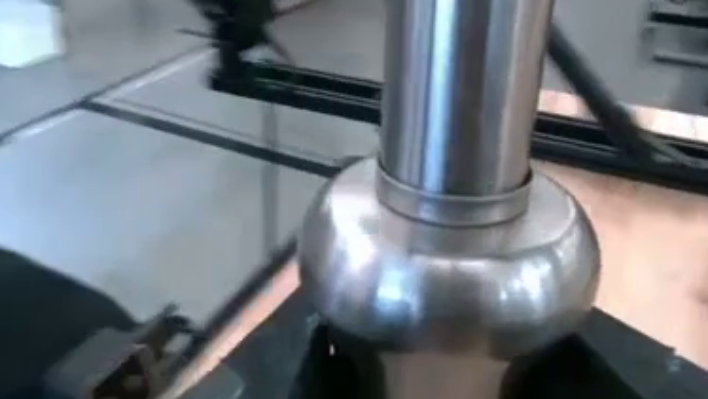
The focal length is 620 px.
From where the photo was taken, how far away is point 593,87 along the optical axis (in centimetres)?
54.2

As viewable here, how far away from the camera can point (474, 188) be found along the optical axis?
0.076m

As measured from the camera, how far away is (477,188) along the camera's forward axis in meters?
0.076

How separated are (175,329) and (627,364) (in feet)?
1.198

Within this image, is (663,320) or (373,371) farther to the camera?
(663,320)

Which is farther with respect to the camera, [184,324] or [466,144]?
[184,324]

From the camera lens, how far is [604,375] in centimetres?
7.1

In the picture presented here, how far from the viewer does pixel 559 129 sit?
633 millimetres

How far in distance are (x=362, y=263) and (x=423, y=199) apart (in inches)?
0.44

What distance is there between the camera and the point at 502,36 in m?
0.069

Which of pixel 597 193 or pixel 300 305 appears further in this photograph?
pixel 597 193

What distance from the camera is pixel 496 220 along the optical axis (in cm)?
7.7

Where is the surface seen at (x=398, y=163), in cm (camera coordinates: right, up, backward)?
(0.6, 0.5, -7.9)

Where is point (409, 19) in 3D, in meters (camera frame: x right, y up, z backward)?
(0.007, 0.021, -0.071)

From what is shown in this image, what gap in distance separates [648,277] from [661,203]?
12.4 cm

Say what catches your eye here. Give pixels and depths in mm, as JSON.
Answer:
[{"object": "rounded bulge", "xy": [324, 280], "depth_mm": 82}]

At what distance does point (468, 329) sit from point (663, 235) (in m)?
0.520

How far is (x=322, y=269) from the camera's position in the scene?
8.3 cm
